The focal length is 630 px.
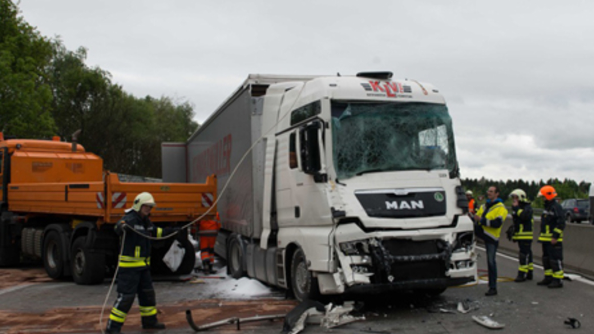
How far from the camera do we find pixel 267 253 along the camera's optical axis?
983 centimetres

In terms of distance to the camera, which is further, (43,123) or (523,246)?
(43,123)

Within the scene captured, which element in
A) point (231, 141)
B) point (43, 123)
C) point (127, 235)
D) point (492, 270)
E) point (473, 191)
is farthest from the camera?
point (43, 123)

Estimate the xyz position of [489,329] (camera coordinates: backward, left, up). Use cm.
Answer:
(-719, -218, -184)

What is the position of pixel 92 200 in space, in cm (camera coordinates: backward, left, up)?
(-1128, 363, -59)

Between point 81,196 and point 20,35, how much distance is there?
69.8ft

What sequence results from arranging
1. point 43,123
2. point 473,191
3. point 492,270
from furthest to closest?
point 43,123
point 473,191
point 492,270

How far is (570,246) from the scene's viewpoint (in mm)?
13283

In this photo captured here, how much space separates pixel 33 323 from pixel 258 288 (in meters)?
3.70

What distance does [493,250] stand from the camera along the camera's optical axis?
9.94 meters

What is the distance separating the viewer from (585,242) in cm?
1261

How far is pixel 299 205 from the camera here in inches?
344

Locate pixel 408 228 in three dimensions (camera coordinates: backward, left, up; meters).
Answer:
(-7.97, -1.40, -0.77)

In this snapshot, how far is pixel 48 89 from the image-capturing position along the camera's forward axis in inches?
1137

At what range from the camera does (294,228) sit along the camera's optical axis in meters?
8.88

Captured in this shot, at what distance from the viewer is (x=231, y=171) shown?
1168cm

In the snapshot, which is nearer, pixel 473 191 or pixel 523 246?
pixel 523 246

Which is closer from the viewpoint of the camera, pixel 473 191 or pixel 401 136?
pixel 401 136

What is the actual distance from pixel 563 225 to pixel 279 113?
16.2ft

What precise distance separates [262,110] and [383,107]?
2446 millimetres

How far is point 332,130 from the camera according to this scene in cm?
816

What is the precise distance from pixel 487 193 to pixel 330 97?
12.2ft

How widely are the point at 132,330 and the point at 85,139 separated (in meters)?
34.7
